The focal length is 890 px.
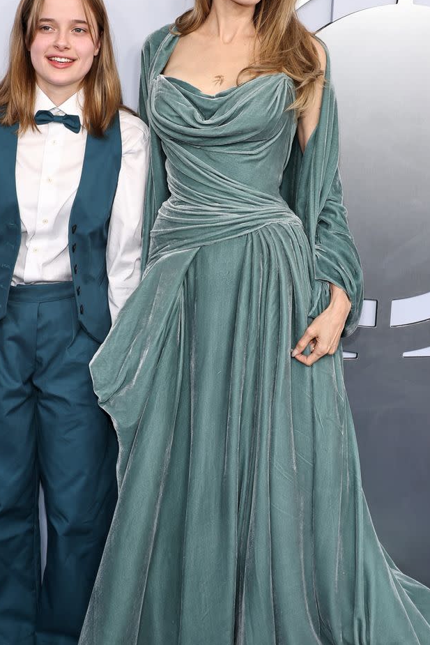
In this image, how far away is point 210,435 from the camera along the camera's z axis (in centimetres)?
177

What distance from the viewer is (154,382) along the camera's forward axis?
179 cm

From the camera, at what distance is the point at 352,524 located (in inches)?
74.1

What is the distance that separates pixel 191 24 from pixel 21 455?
0.99 metres

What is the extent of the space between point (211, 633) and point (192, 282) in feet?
2.34

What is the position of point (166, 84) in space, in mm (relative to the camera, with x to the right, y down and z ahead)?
(-96, -467, 1740)

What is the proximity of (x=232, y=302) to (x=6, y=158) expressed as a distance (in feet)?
1.78

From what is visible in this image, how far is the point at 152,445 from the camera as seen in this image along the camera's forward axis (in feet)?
5.85

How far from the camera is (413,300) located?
216 centimetres

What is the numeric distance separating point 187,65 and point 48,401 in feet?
2.49

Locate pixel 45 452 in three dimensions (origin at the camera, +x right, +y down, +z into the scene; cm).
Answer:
(-37, 29, 195)

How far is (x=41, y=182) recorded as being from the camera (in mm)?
1817

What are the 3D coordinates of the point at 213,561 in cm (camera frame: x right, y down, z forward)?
(0, 48, 180)

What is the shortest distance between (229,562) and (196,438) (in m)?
0.26

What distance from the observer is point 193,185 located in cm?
175

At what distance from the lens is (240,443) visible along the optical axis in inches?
70.0

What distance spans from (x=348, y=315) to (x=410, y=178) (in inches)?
16.1

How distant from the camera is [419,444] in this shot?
7.25 ft
